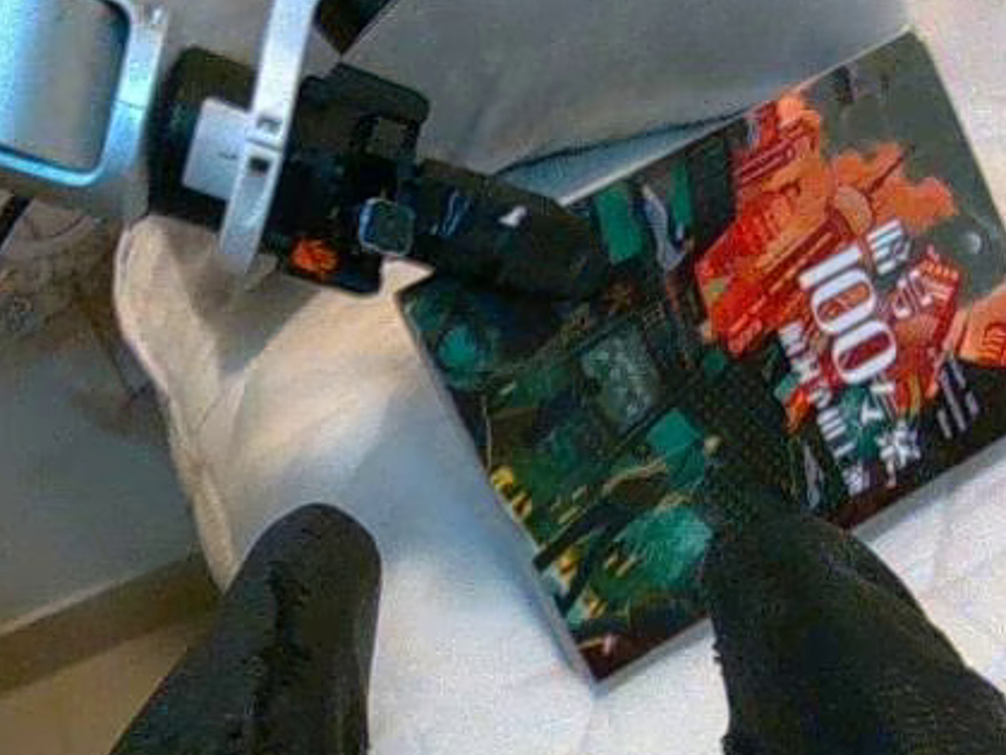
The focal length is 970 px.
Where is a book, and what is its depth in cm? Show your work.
Location: (813, 327)
Opposite edges: (495, 488), (1002, 228)
Span in pixels = √((1002 − 495)² + (488 − 228)²) = 570 px
Real span ≈ 19.4 cm
Distance from the camera = focal length × real span ÷ span in pixels = 970 × 19.4 ÷ 570 = 33.0 cm
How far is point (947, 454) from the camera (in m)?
0.332
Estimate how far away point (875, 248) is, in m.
0.320
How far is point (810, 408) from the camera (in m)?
0.323
